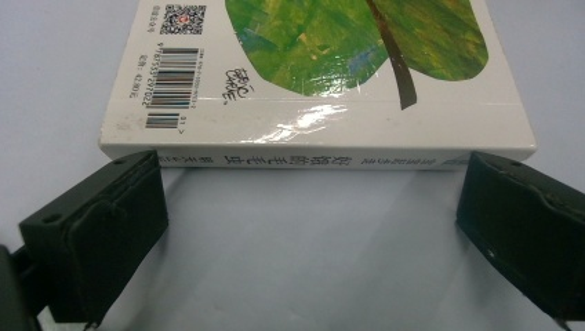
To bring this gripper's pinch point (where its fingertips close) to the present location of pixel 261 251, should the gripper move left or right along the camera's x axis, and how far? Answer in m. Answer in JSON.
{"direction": "left", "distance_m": 0.019}

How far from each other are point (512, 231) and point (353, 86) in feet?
0.174

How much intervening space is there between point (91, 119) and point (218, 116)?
0.192 ft

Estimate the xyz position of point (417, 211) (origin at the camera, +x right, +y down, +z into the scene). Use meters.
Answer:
(0.041, 0.015, 0.098)

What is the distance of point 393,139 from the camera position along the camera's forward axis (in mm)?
81

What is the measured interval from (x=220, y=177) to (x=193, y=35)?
1.79 inches

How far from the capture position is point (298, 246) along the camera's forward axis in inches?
3.68

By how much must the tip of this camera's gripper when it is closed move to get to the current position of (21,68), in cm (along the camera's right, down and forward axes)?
(-11.5, -4.5, 0.2)

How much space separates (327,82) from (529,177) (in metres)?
0.054

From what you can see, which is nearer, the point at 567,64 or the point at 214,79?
the point at 214,79

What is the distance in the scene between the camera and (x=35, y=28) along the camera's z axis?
0.122 metres

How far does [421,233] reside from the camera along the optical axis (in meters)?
0.095

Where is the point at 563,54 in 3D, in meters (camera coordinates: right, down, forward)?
(0.109, -0.045, 0.120)

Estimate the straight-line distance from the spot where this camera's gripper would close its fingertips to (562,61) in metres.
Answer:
0.110

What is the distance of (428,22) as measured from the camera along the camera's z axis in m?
0.095

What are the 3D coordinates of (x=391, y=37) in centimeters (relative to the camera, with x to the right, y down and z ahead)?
(3.1, -4.0, 9.3)

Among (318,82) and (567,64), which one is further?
(567,64)

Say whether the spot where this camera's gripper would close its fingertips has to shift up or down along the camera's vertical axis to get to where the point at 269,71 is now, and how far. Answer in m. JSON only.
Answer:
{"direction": "up", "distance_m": 0.035}

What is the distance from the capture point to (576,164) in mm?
104

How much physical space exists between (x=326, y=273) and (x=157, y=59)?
0.082 metres

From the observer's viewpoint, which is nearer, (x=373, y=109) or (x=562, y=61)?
(x=373, y=109)

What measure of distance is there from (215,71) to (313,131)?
0.034 metres

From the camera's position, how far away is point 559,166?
103mm

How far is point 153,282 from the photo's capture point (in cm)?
8.9

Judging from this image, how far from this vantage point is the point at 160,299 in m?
0.088
